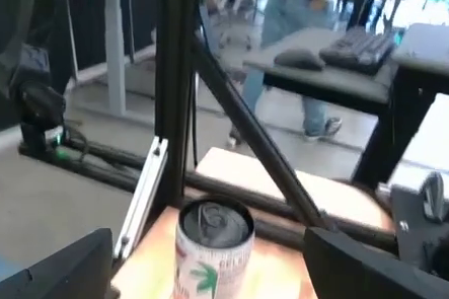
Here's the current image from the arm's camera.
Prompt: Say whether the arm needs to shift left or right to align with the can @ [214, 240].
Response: right

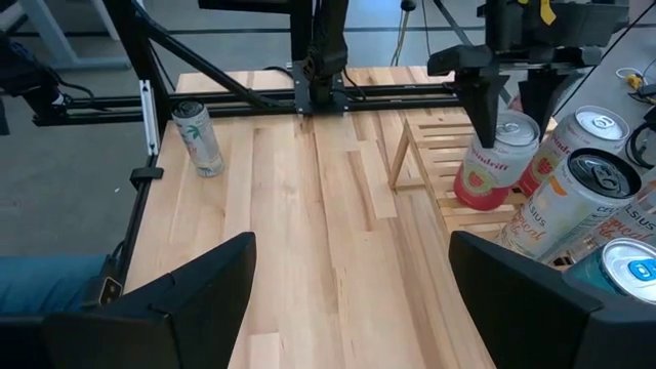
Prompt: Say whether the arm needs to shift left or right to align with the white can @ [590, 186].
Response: right

